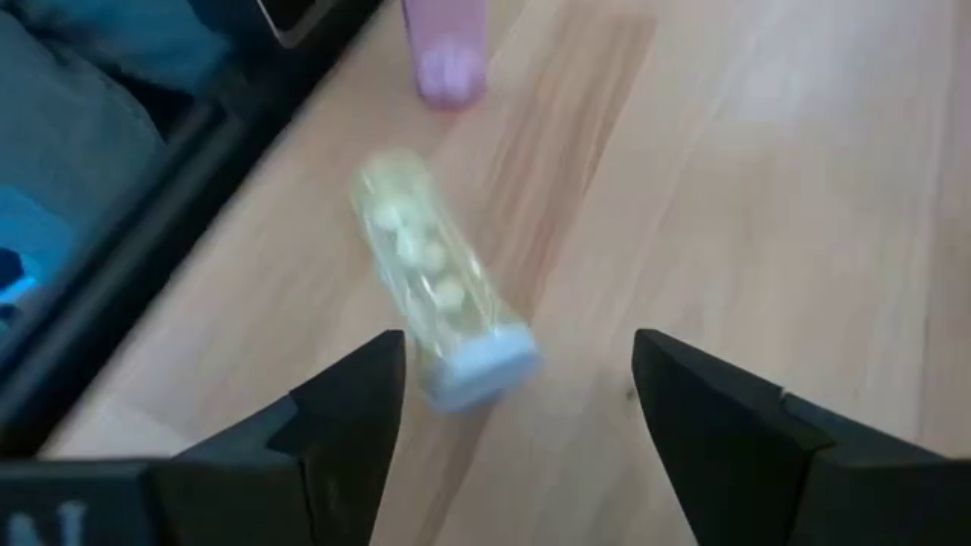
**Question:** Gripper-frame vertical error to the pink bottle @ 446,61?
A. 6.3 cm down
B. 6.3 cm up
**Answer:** B

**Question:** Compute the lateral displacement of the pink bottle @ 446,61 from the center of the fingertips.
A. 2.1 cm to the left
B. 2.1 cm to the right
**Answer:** A

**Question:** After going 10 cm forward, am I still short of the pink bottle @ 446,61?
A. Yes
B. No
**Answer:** B

